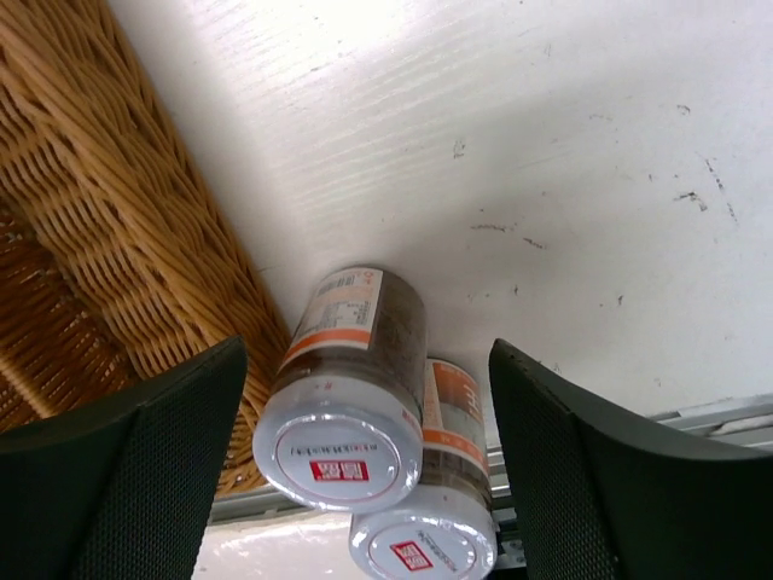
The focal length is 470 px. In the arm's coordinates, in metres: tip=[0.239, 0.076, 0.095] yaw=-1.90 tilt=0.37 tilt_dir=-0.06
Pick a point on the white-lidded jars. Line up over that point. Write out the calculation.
White-lidded jars: at (348, 392)
Going straight down, the gripper lands at: (393, 239)
Error right in the picture ≈ -0.005 m
Error up in the picture ≈ -0.016 m
Picture right, in the arm's axes = (cos(yaw), sin(yaw)) = (cos(-1.90), sin(-1.90)) = (-0.323, -0.946)
Picture up, in the arm's axes = (-sin(yaw), cos(yaw)) = (0.946, -0.323)
Move = error right * picture right + error up * picture up = -0.005 * (-0.323, -0.946) + (-0.016) * (0.946, -0.323) = (-0.014, 0.010) m
Target = tip + move = (0.239, 0.076) + (-0.014, 0.010) = (0.225, 0.086) m
Distance to move = sqrt((-0.014)^2 + 0.010^2) = 0.017 m
Lined up before moving (within 0.02 m)? 0.017 < 0.02, so yes
